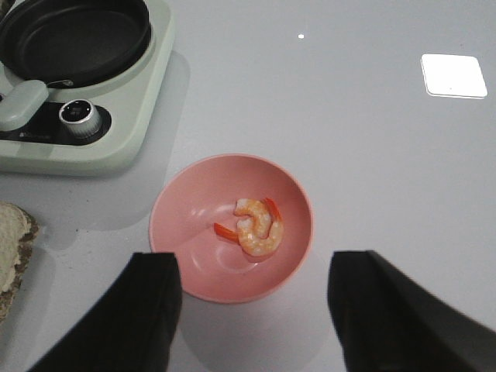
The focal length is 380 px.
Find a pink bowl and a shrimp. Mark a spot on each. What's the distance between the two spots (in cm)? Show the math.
Pink bowl: at (200, 197), depth ≈ 35.7 cm
Shrimp: at (257, 246), depth ≈ 34.5 cm
Gap across the image ≈ 6.9 cm
Depth gap = 35.7 − 34.5 = 1.2 cm
Straight-line distance = √(gap across the image² + depth gap²) = √(6.9² + 1.2²) = 7.0 cm
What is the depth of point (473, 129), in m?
0.433
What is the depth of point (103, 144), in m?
0.358
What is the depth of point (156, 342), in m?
0.085
